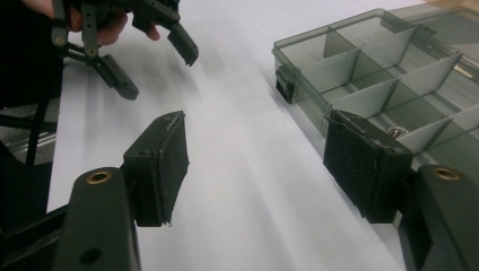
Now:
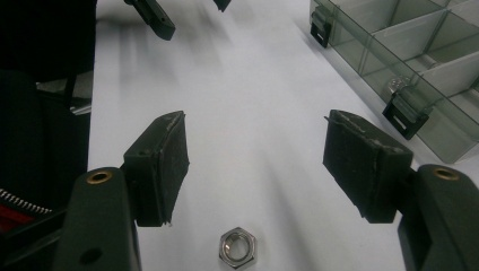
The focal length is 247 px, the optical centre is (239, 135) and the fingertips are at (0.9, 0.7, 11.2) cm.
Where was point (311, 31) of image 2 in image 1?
[276, 85]
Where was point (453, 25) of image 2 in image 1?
[402, 91]
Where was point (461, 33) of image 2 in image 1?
[410, 100]
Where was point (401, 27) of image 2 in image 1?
[359, 94]
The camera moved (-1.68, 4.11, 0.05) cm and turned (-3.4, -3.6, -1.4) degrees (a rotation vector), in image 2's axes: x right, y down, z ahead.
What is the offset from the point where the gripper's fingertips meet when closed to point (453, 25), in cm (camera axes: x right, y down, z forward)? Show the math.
In image 1: (402, 91)
Lens distortion: small
Without the rotation = (402, 91) rotated by (3.4, 3.6, 1.4) degrees = (429, 78)
Disparity in y = 78 - 25 = 53 px
Pixels from centre = 78 - 135 = -57 px
Depth = (focal length · move down - pixels from centre · move ahead) / disparity = (247 · 4.11 - (-57) · 0.05) / 53 = (1015.17 - (-2.85)) / 53 = 1018.02 / 53 = 19.2 cm
Right of the camera ≈ 16.9 cm
Down from the camera ≈ -8.6 cm
From the fingertips = (right, down, depth) - fingertips = (16.9, -8.6, 19.2) - (0.9, 0.7, 11.2) = (16.0, -9.3, 8.0) cm
If I closed now, would that point be between the fingertips? no
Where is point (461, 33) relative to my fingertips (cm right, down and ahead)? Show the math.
In image 1: (410, 100)
Lens distortion: small
Without the rotation = (410, 100) rotated by (3.4, 3.6, 1.4) degrees = (437, 87)
Disparity in y = 87 - 33 = 54 px
Pixels from centre = 87 - 135 = -48 px
Depth = (focal length · move down - pixels from centre · move ahead) / disparity = (247 · 4.11 - (-48) · 0.05) / 54 = (1015.17 - (-2.4)) / 54 = 1017.57 / 54 = 18.8 cm
Right of the camera ≈ 17.1 cm
Down from the camera ≈ -7.9 cm
From the fingertips = (right, down, depth) - fingertips = (17.1, -7.9, 18.8) - (0.9, 0.7, 11.2) = (16.2, -8.6, 7.6) cm
If I closed now, would that point be between the fingertips? no
